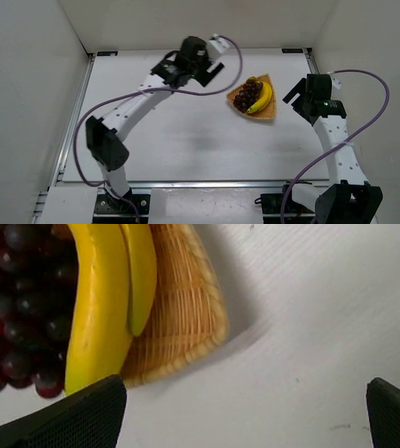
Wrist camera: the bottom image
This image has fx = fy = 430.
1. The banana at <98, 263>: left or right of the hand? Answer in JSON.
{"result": "left"}
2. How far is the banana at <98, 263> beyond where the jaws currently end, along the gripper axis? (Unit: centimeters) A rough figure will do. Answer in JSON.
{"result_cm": 12}
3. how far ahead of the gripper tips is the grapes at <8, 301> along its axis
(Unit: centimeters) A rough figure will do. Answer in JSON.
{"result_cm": 12}
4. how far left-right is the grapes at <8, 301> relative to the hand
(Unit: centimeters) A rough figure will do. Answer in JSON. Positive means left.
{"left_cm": 17}
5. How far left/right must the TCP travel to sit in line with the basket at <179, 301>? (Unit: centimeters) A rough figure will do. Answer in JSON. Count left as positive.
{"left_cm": 6}
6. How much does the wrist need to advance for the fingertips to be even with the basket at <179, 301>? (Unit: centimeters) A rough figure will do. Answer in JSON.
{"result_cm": 14}
